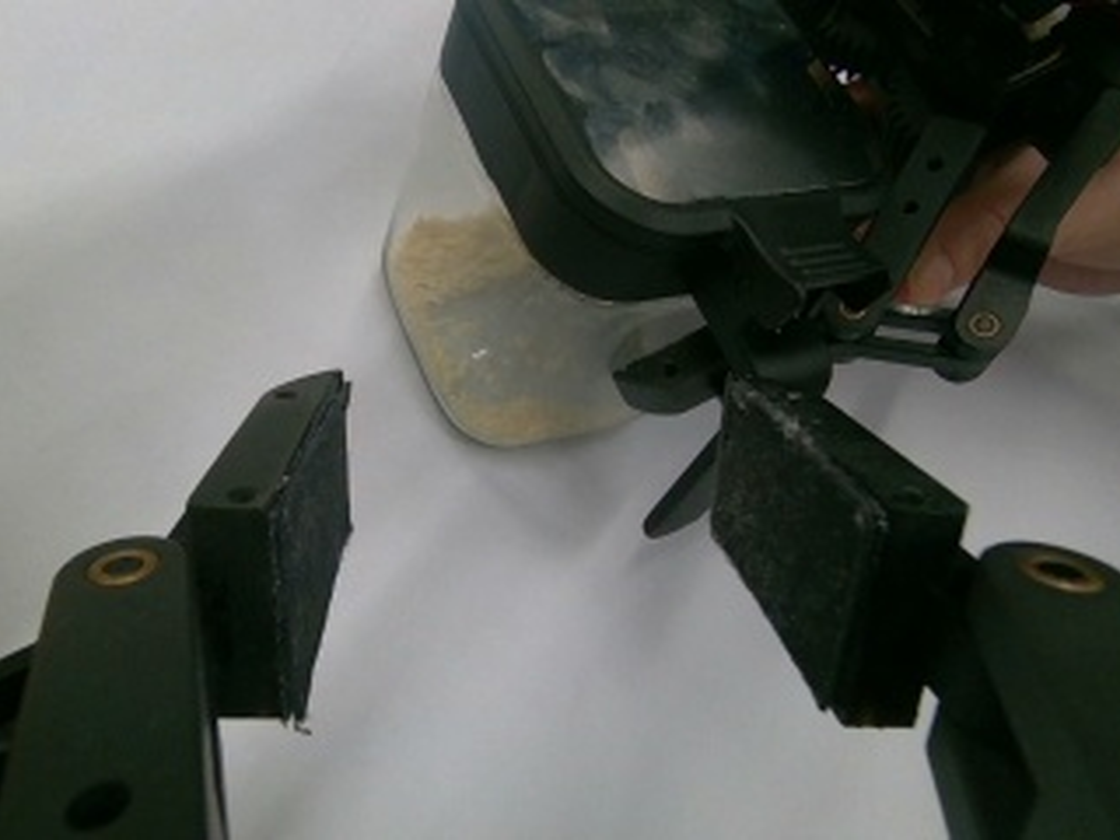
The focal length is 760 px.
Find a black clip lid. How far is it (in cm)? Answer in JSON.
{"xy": [656, 117], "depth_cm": 12.9}
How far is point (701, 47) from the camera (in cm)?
14.3
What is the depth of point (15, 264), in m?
0.18
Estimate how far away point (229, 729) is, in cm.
14.8
